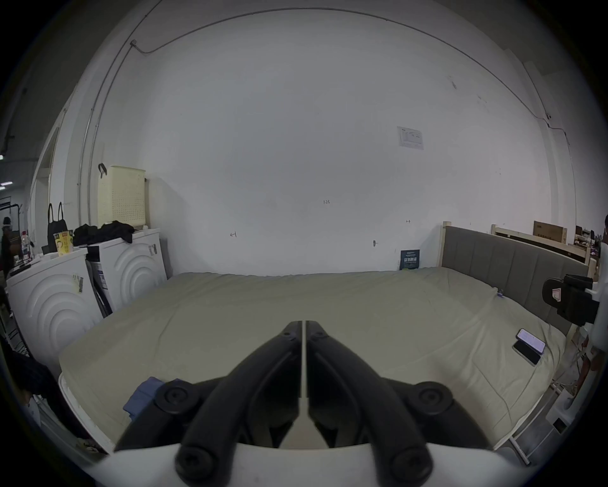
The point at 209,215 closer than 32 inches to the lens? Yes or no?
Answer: No
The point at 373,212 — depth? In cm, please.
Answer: Roughly 117 centimeters
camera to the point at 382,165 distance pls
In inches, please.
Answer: Roughly 44 inches
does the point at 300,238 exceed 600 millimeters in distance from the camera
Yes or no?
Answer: Yes
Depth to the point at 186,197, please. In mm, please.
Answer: Roughly 1142 millimeters
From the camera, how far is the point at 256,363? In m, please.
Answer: Roughly 0.07 meters
